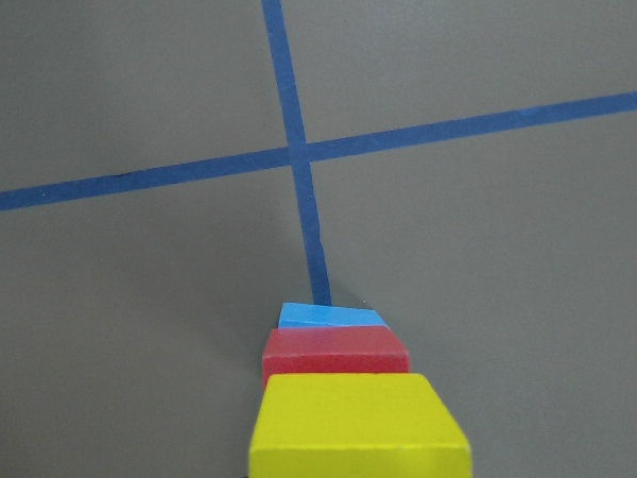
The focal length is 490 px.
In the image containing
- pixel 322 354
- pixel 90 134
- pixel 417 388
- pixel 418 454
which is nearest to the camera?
pixel 418 454

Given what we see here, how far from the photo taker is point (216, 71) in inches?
10.33

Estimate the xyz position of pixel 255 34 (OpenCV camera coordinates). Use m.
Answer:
(-0.034, -0.109, 0.262)

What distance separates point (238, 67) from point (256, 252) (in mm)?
99

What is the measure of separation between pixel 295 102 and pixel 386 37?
60 mm

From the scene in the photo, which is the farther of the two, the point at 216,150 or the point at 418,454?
the point at 216,150

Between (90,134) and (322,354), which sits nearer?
(322,354)

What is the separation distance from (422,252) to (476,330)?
0.173ft

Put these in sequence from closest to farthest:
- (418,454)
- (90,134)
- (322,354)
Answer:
(418,454) → (322,354) → (90,134)

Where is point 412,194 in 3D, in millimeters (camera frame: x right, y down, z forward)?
(51, -24, 268)

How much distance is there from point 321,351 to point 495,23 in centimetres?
20.2

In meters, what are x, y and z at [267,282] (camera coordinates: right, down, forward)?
(-0.028, 0.023, 0.267)

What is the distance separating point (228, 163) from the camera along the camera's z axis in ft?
0.867

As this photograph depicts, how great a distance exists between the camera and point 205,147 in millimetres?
264

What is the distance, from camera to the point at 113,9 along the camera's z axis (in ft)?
0.851

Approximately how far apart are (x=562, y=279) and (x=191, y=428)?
0.717 feet

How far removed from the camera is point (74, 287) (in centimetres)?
26.4

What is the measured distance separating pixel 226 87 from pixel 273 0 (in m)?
0.053

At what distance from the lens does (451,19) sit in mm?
265

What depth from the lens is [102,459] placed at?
26.8 centimetres

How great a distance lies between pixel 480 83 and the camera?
0.875 ft

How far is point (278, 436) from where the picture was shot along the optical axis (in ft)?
0.392

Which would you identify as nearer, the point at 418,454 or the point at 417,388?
the point at 418,454
